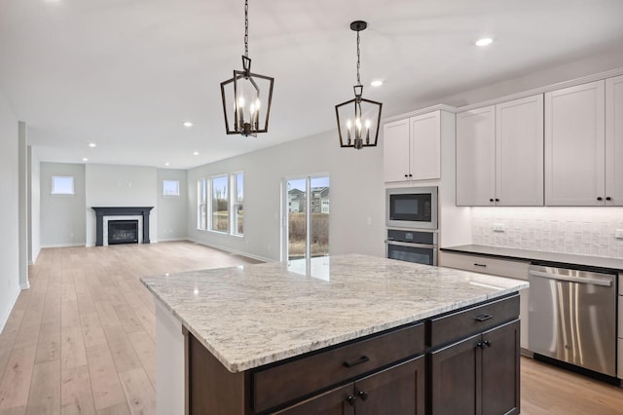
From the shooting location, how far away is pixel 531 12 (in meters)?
2.40

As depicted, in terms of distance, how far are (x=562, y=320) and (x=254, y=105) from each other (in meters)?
2.97

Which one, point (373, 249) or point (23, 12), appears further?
point (373, 249)

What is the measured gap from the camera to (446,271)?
96.5 inches

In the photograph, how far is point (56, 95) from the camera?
423cm

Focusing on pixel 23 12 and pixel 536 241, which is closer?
pixel 23 12

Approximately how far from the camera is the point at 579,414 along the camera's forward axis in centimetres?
238

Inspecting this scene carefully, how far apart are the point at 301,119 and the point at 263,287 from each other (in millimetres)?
3884

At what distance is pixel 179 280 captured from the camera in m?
2.12

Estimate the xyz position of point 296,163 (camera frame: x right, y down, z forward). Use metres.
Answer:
(-0.30, -0.87, 7.07)

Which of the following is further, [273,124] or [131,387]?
[273,124]

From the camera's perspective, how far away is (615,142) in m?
2.86

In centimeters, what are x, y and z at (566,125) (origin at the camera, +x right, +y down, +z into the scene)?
(222, -72, 313)

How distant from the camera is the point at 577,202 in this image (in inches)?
121

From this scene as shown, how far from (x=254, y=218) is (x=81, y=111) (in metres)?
4.32

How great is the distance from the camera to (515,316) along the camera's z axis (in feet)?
6.79

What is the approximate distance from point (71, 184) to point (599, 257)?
13.0 metres

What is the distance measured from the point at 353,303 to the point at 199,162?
998cm

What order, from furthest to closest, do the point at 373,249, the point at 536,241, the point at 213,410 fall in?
the point at 373,249 → the point at 536,241 → the point at 213,410

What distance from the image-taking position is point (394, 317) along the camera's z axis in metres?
1.48

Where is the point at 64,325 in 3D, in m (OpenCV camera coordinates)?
(-2.80, 1.34, 4.08)

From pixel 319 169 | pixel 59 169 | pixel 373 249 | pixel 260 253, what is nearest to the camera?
pixel 373 249

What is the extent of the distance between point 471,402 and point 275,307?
3.71ft
